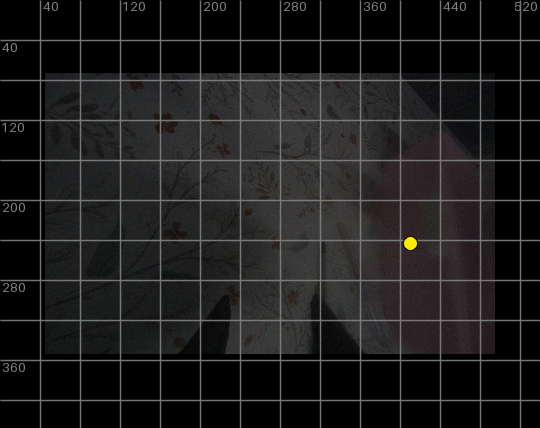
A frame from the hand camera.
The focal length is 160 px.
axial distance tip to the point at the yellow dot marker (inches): 4
